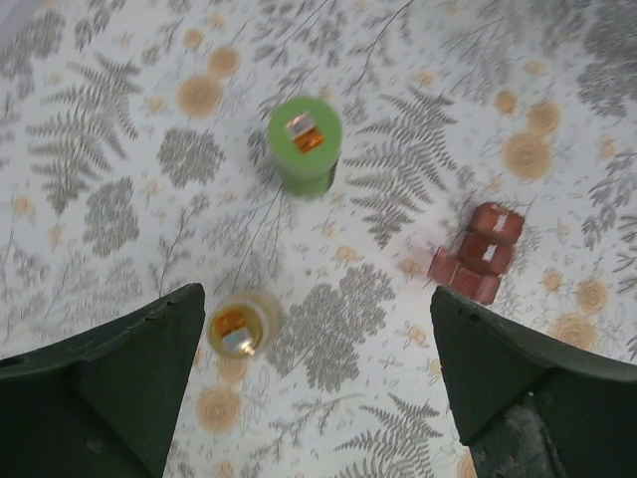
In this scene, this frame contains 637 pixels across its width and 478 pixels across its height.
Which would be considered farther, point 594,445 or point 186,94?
point 186,94

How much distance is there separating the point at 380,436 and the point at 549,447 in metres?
0.30

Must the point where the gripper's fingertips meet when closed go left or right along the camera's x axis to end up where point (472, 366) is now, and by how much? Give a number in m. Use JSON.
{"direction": "right", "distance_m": 0.045}

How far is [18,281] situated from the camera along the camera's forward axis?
0.35m

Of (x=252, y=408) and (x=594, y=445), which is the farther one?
(x=252, y=408)

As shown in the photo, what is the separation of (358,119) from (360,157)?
1.44 inches

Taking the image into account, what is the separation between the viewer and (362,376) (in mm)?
347

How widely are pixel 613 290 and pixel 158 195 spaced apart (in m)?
0.43

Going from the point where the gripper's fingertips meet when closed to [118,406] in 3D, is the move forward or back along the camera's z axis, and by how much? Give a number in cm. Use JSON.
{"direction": "back", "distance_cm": 6.2}

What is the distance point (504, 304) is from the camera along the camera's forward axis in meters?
0.35

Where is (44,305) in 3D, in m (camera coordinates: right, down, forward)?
(-0.251, 0.057, 0.350)

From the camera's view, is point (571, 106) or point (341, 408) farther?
point (571, 106)

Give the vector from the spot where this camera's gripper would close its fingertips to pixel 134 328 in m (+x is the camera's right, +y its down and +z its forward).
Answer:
(-0.044, 0.002, -0.053)

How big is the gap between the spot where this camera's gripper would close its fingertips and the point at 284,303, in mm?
207

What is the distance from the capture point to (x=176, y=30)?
1.220ft

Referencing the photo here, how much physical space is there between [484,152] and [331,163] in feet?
0.58

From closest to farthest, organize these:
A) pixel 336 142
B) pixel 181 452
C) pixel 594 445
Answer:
pixel 594 445 < pixel 336 142 < pixel 181 452

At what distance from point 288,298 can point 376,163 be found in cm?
14.9

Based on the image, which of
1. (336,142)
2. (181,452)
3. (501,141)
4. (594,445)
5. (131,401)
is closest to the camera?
(594,445)

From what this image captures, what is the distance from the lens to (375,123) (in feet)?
1.20

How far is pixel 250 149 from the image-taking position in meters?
0.36

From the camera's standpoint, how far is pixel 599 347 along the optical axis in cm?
35.0

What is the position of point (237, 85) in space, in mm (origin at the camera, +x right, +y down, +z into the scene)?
(-79, -150, 368)

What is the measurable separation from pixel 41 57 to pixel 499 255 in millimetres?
463

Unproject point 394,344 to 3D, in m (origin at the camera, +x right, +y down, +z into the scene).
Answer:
(0.067, 0.091, 0.349)

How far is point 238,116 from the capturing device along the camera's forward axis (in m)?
0.36

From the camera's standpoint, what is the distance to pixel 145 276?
35.2cm
